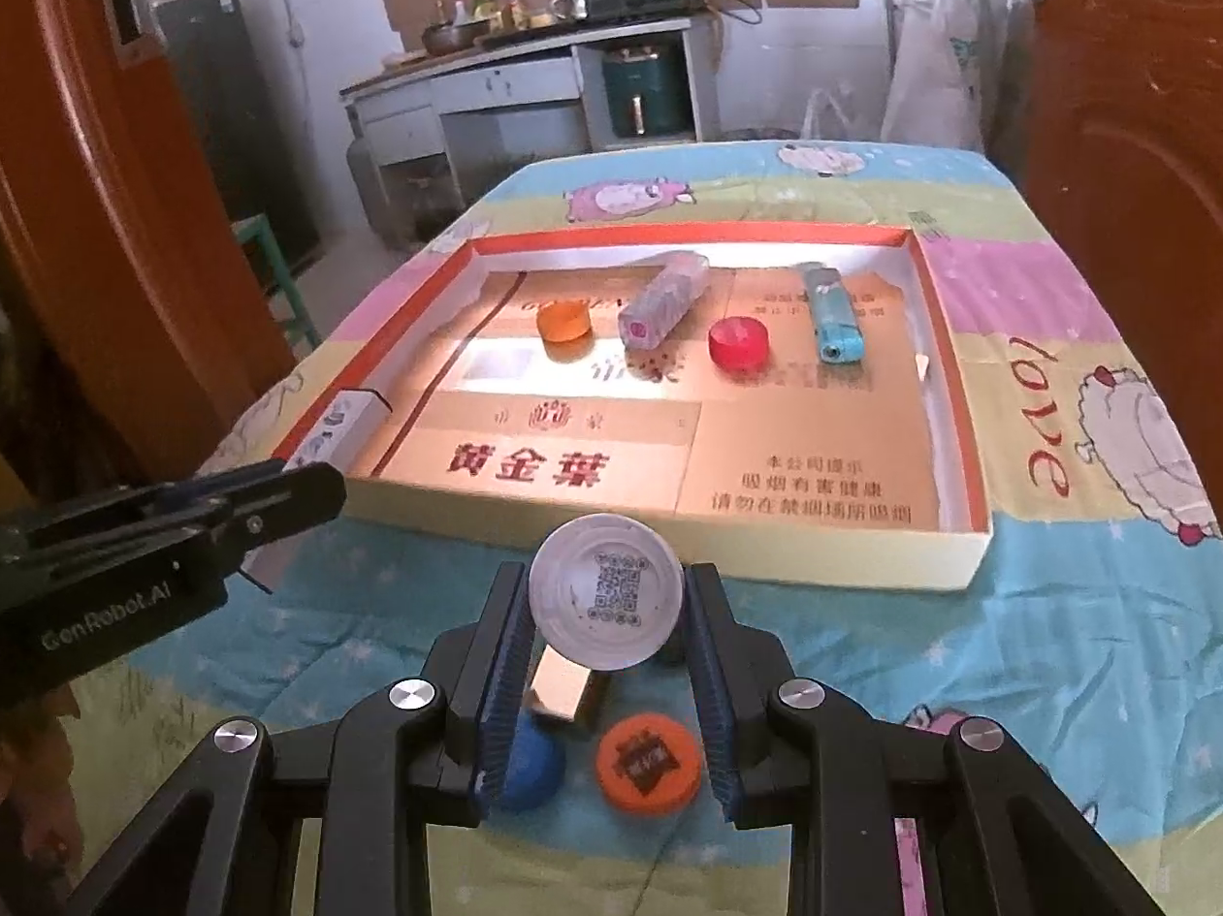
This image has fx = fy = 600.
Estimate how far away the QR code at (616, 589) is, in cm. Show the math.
Actual size ≈ 1.3 cm
Opposite edges: (613, 622), (621, 554)
Apparent size = √((621 - 613)² + (622 - 554)²) = 68 px
Depth = focal length · actual size / apparent size = 600 · 1.3 / 68 = 11.5 cm
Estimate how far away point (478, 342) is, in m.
0.35
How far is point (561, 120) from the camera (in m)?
1.85
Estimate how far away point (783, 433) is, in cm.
24.7
